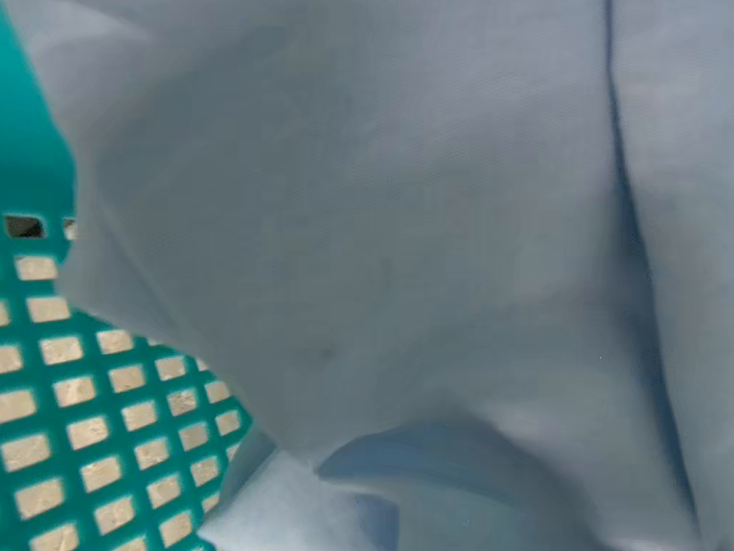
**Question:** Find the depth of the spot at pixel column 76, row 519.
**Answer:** 13.3 cm

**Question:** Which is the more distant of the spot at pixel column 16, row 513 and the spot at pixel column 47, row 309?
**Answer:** the spot at pixel column 47, row 309

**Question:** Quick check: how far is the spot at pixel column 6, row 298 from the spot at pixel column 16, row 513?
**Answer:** 4.9 cm

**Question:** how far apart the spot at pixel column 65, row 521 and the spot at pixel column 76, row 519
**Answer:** 0.2 cm

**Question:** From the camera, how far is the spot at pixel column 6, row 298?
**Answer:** 14.3 cm

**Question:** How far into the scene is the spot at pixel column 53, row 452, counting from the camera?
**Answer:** 13.6 cm

